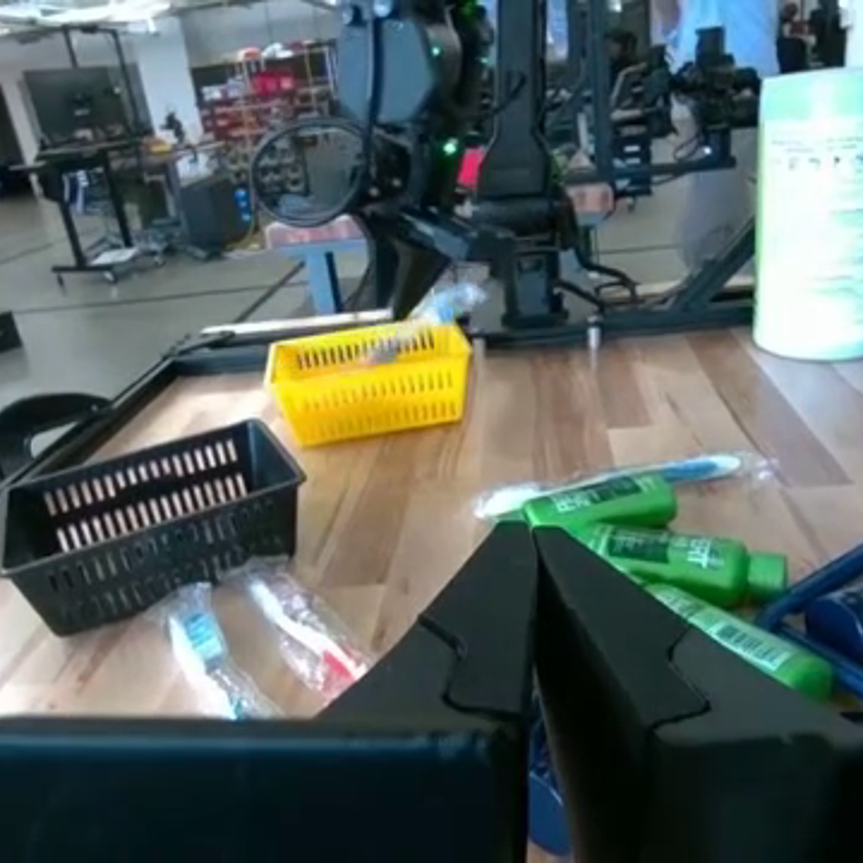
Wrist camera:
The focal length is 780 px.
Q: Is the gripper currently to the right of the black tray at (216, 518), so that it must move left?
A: Yes.
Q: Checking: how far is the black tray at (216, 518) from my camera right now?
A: 0.410 m.
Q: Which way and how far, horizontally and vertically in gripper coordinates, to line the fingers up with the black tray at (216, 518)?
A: 0.139 m to the left / 0.124 m down.
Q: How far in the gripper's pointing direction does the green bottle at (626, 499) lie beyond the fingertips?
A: 0.283 m.
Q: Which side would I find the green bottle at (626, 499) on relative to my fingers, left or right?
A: Right.
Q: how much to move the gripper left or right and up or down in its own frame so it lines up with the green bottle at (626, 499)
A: 0.079 m to the right / 0.116 m down.
